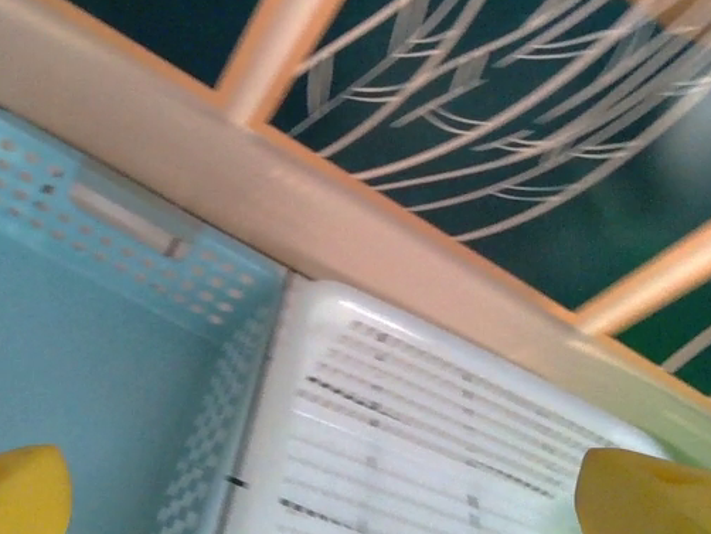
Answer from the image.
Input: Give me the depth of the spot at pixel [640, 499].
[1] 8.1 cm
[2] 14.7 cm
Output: 1
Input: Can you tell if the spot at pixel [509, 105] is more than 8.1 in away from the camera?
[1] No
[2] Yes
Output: 2
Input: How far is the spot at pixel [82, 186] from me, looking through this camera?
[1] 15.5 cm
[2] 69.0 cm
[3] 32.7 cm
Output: 3
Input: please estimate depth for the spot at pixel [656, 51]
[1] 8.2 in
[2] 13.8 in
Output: 2
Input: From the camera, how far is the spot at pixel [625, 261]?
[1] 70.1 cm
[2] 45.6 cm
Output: 2
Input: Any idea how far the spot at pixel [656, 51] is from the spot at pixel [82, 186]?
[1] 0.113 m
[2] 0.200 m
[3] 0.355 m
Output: 3
